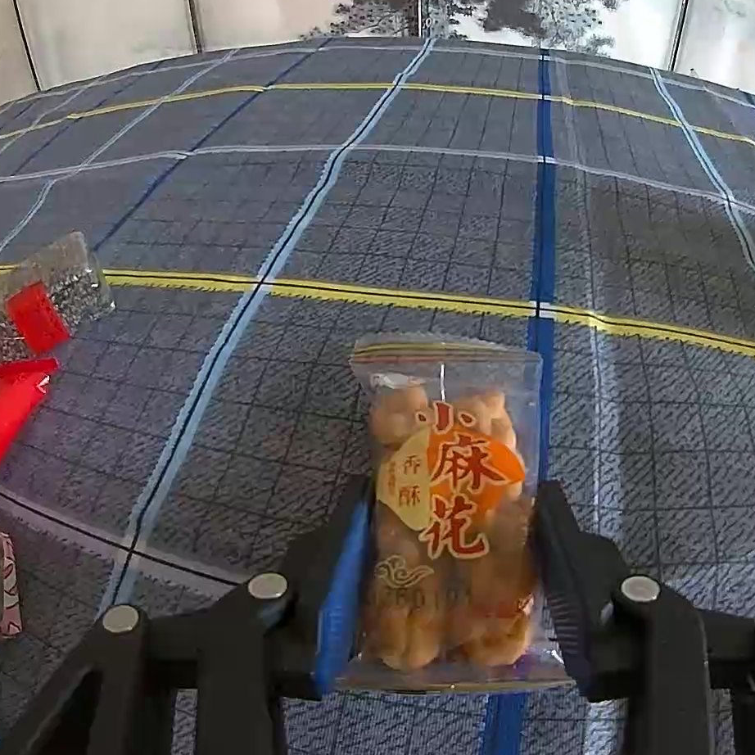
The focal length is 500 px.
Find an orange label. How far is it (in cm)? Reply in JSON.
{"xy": [448, 474], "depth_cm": 11.0}
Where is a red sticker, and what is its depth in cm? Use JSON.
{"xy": [29, 308], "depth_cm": 14.2}
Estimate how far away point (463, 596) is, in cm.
9.7
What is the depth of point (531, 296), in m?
0.18
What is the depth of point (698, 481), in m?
0.13
